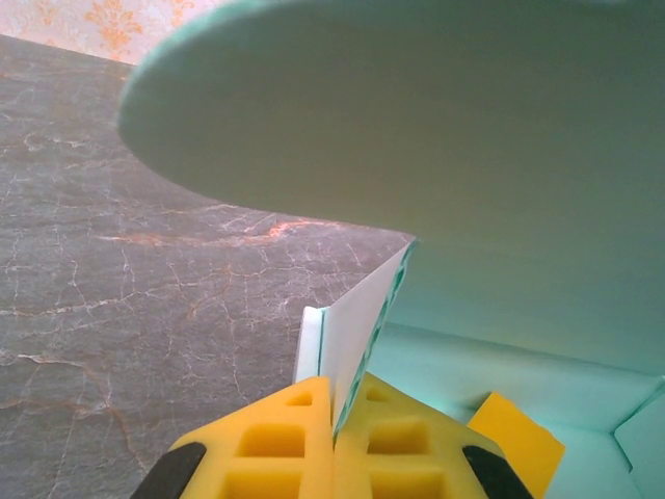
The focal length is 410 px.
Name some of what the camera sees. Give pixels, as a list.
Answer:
- tiny orange block (516, 442)

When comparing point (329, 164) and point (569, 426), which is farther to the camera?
point (569, 426)

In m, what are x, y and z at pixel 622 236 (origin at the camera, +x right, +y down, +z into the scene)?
(0.051, -0.002, 0.070)

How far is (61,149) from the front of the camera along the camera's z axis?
0.282 m

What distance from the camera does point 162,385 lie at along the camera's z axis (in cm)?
15.8

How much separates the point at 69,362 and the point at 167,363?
0.036 metres

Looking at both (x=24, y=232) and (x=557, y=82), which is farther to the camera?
(x=24, y=232)

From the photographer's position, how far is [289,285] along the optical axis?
22.1 cm

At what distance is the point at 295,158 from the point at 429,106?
0.067 feet

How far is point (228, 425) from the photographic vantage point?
0.231 ft

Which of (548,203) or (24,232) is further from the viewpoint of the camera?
(24,232)

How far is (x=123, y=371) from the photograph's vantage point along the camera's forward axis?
15.9 cm

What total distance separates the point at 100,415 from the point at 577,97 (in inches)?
6.49

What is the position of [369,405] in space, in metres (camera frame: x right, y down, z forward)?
(0.008, 0.029, 0.077)

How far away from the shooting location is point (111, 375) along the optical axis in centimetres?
15.7

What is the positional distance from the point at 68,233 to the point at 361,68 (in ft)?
0.717

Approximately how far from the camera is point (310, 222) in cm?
27.5

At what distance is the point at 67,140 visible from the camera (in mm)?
291
